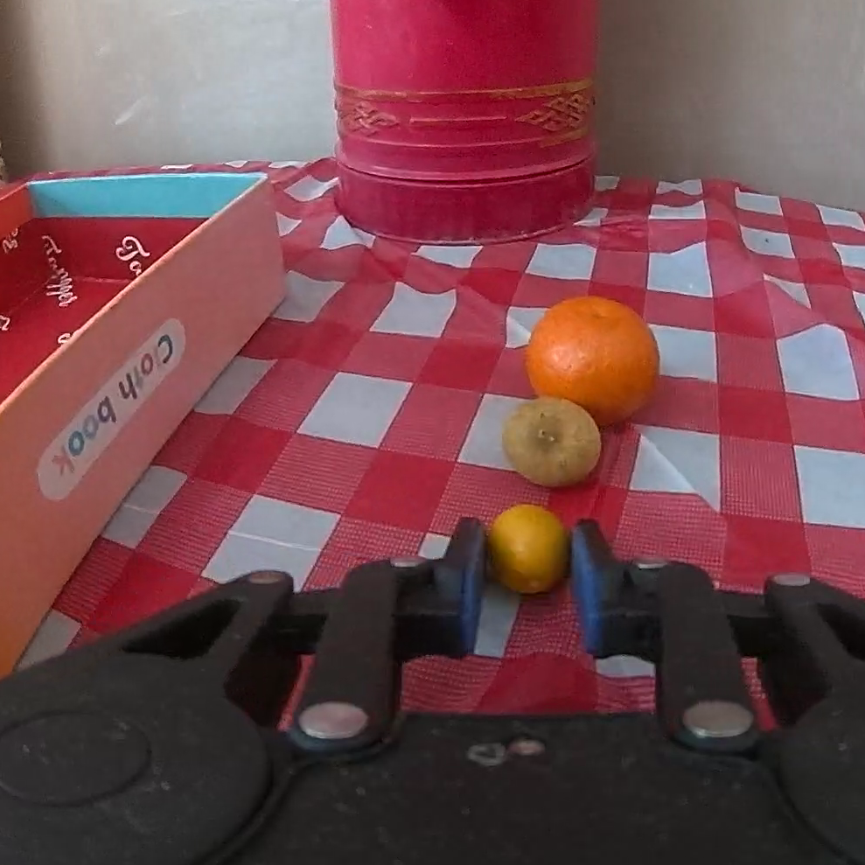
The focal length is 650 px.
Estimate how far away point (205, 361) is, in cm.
20.8
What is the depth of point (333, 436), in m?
0.20
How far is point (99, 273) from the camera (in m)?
0.28
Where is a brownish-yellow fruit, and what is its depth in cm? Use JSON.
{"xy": [551, 441], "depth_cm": 17.1}
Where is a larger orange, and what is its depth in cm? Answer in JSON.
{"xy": [593, 359], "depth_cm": 18.6}
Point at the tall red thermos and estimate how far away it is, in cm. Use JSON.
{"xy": [461, 15], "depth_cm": 24.7}
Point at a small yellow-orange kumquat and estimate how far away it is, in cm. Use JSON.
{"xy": [529, 546], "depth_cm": 14.6}
